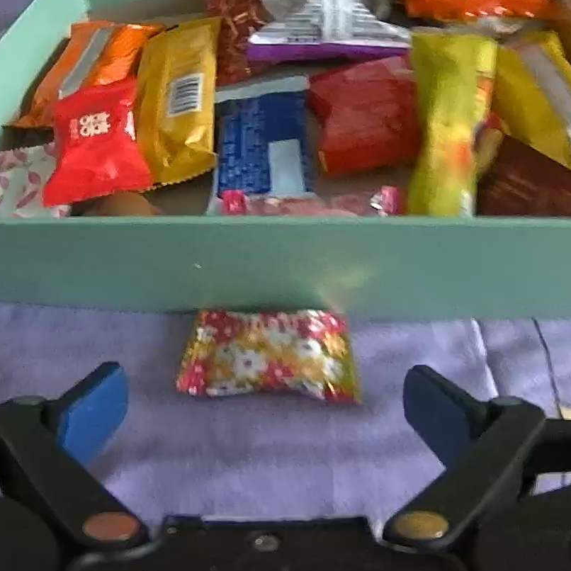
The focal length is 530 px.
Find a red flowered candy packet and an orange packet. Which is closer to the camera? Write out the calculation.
Red flowered candy packet: pixel (268, 355), depth ≈ 17.0 cm
Orange packet: pixel (95, 59), depth ≈ 28.0 cm
Comparison: 17.0 < 28.0
Closer: red flowered candy packet
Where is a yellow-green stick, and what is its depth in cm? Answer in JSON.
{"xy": [445, 125], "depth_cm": 18.5}
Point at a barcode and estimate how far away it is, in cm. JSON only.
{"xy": [180, 103], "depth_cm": 24.4}
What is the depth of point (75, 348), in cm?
19.5
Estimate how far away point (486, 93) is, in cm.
19.6
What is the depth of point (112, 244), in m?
0.165
